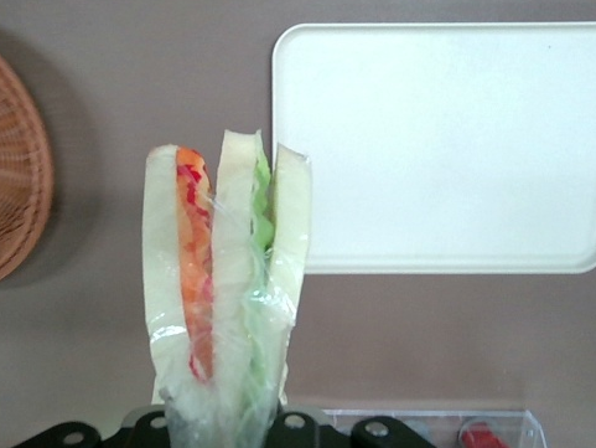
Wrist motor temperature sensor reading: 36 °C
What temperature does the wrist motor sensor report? 36 °C
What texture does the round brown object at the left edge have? It has a woven, wicker-like texture.
Please tell me the depth of the spot at pixel <77, 60> as seen from the camera. Answer in mm. Roughly is fine. 490 millimeters
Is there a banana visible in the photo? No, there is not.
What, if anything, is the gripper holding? A wrapped sandwich
